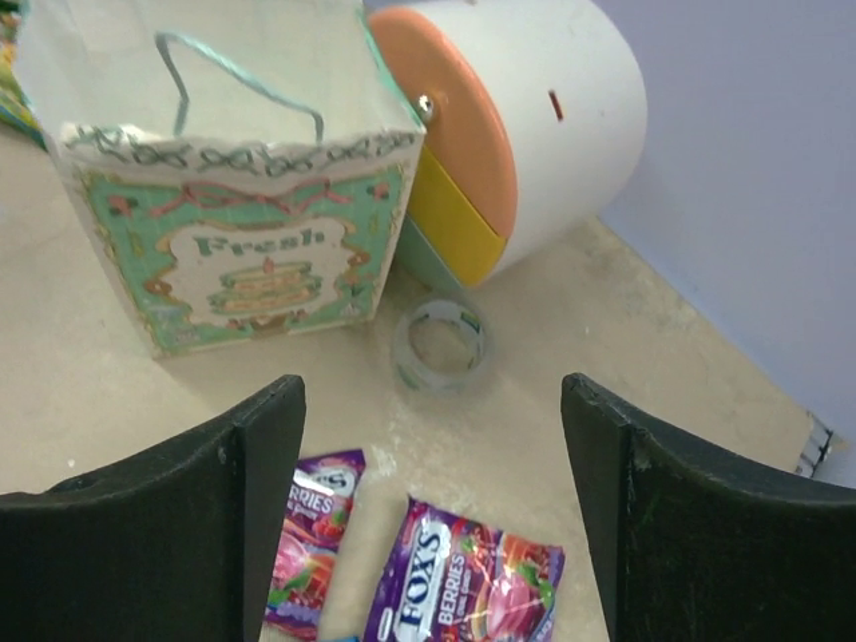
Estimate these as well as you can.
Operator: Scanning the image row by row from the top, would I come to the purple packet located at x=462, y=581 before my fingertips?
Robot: No.
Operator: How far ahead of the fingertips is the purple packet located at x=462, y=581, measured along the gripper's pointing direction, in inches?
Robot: 1 in in the pointing direction.
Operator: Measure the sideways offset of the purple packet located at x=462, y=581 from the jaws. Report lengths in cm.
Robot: That's 2 cm to the right.
